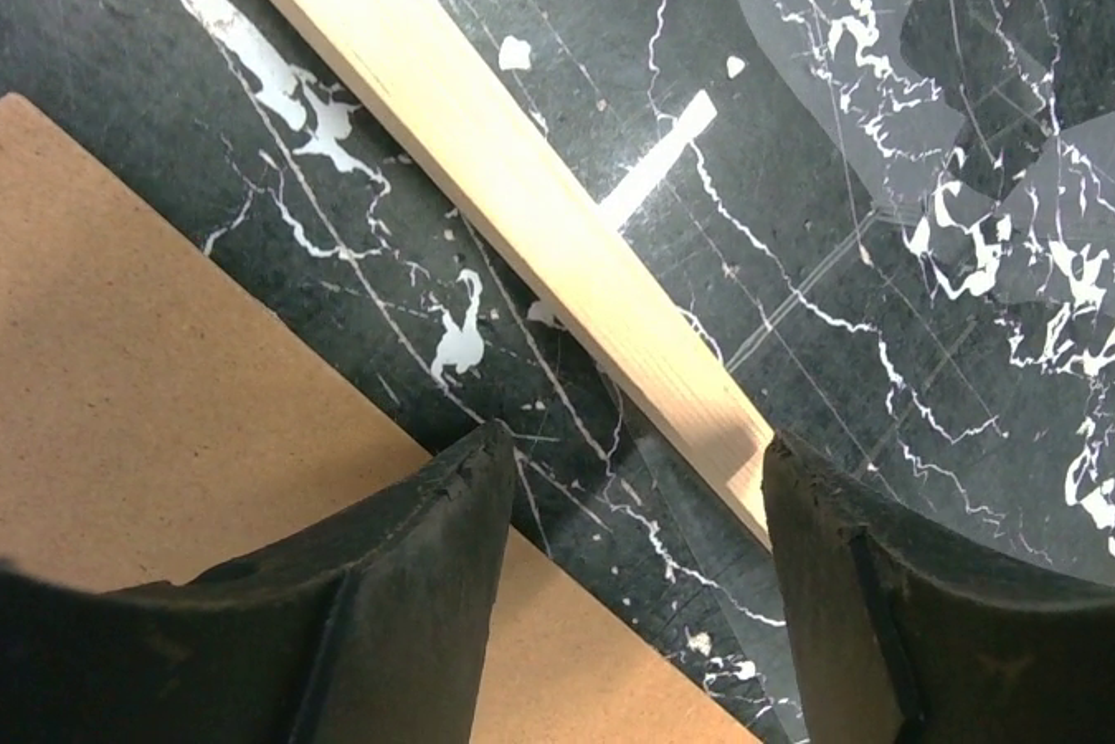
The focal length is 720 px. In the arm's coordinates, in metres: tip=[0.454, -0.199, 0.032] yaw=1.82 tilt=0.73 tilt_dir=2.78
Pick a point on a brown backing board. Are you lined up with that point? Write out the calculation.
Brown backing board: pixel (169, 437)
Where the gripper would land if lowered vertically: (605, 416)
Error right in the image ≈ -0.082 m
Error up in the image ≈ 0.012 m (measured parallel to the ground, though from here the point appears below the landing spot)
Image right, in the arm's axes = (cos(yaw), sin(yaw)) = (cos(1.82), sin(1.82)) = (-0.247, 0.969)
Image up, in the arm's axes = (-sin(yaw), cos(yaw)) = (-0.969, -0.247)
Move = error right × image right + error up × image up = -0.082 × (-0.247, 0.969) + 0.012 × (-0.969, -0.247) = (0.009, -0.082) m
New position = tip + move = (0.454, -0.199) + (0.009, -0.082) = (0.463, -0.281) m
Length of the move = √(0.009² + (-0.082)²) = 0.082 m
Lined up (within 0.02 m)? 0.082 ≥ 0.02, so no
